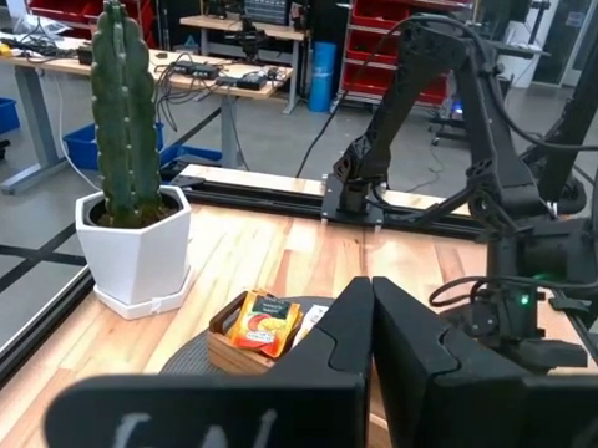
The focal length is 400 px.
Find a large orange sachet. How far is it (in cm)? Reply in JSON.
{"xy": [270, 315], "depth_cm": 48.0}
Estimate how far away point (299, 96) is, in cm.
464.2
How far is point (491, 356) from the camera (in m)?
0.06
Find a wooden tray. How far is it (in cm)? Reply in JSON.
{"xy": [237, 361], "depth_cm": 45.6}
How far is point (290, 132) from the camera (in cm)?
384.8
